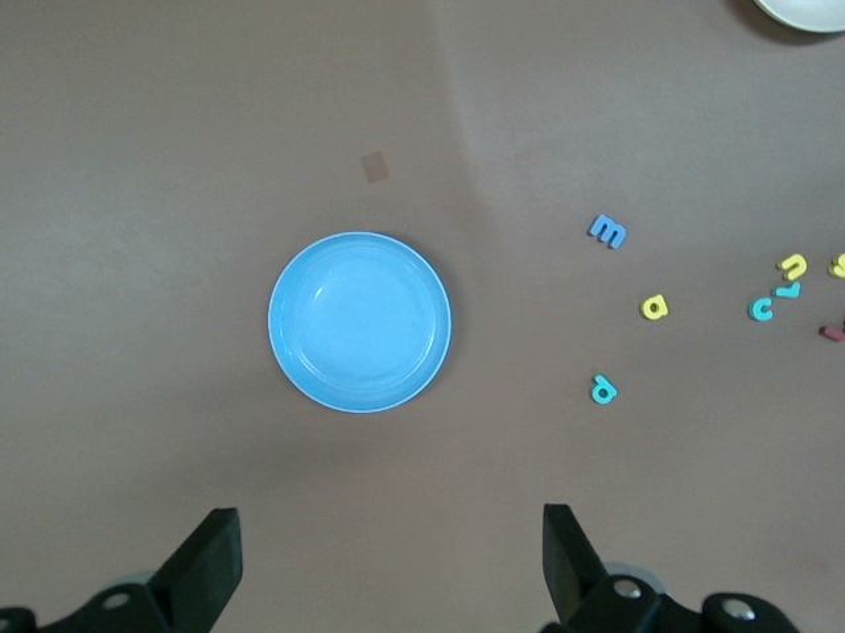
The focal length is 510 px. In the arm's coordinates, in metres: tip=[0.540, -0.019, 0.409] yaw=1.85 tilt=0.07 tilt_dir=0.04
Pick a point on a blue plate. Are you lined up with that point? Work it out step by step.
Blue plate: pixel (359, 319)
Spot straight below the gripper: (423, 321)
Gap right in the image ≈ -0.072 m
Gap up in the image ≈ 0.003 m
Image right, in the arm's axes = (cos(yaw), sin(yaw)) = (cos(1.85), sin(1.85)) = (-0.276, 0.961)
Image up, in the arm's axes = (-sin(yaw), cos(yaw)) = (-0.961, -0.276)
Move = gap right * image right + gap up * image up = -0.072 * (-0.276, 0.961) + 0.003 * (-0.961, -0.276) = (0.017, -0.070) m
New position = tip + move = (0.540, -0.019) + (0.017, -0.070) = (0.557, -0.089) m
Length of the move = sqrt(0.017^2 + (-0.070)^2) = 0.072 m
Lined up (within 0.02 m)? 0.072 >= 0.02, so no
